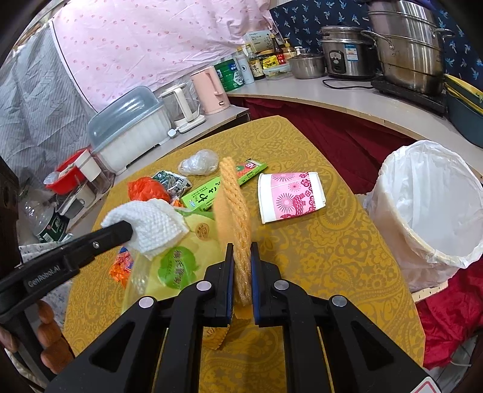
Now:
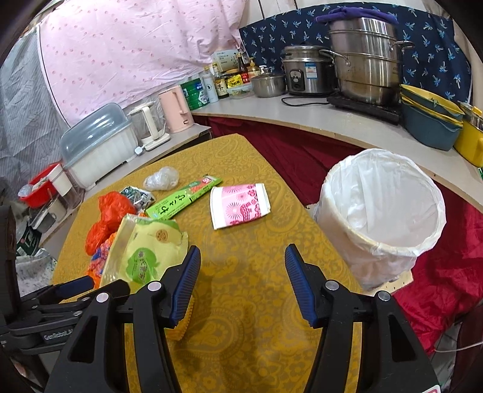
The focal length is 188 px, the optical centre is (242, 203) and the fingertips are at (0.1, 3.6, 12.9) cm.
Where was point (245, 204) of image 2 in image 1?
[298, 196]
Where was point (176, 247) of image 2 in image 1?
[219, 245]
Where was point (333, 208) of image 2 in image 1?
[392, 205]
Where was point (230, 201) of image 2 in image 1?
[281, 191]
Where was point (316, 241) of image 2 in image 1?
[373, 243]
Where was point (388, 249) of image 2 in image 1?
[442, 258]
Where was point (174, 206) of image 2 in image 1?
[214, 194]
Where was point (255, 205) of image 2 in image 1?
[309, 197]
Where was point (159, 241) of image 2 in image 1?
[200, 238]
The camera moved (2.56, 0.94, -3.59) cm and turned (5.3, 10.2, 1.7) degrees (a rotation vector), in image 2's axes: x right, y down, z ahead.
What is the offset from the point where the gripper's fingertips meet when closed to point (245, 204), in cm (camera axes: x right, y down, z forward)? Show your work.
Same point in image 1: (298, 196)
Lens distortion: too large to triangulate
Depth ≈ 28.3 cm
Right of the camera = (x - centre x) × depth / focal length = (245 - 242) × 28.3 / 188 = 0.5 cm
Down from the camera = (y - centre y) × depth / focal length = (204 - 203) × 28.3 / 188 = 0.2 cm
Offset = (right, down, depth) - fingertips = (0.5, 0.2, 28.3) - (0.1, 3.6, 12.9) = (0.4, -3.4, 15.4) cm
Between the fingers? no
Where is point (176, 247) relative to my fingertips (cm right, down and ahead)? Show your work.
Same point in image 1: (219, 245)
Lens distortion: too large to triangulate
Depth ≈ 21.3 cm
Right of the camera ≈ -8.0 cm
Down from the camera ≈ 5.4 cm
Offset = (right, down, depth) - fingertips = (-8.0, 5.4, 21.3) - (0.1, 3.6, 12.9) = (-8.1, 1.8, 8.4) cm
Between the fingers? no
